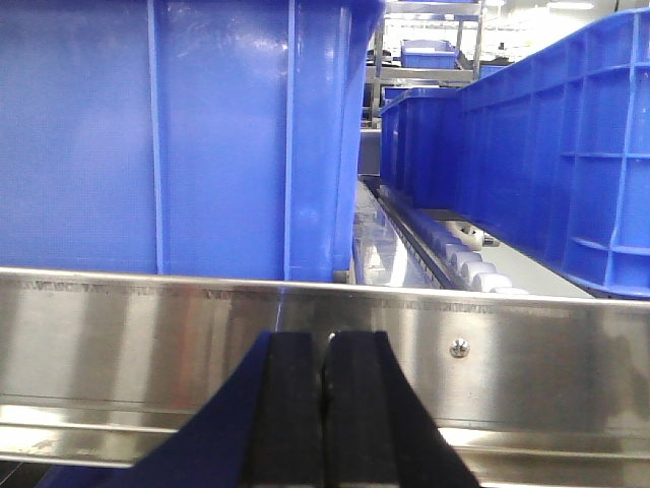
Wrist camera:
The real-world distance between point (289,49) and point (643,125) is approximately 199 mm.
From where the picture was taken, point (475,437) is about 242 mm away.
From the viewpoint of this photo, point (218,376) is 244 mm away.
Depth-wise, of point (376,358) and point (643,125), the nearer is point (376,358).
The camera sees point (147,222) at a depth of 257 mm.
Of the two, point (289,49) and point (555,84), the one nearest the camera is point (289,49).
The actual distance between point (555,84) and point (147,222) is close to 297 mm.
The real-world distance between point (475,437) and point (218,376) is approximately 127 mm.
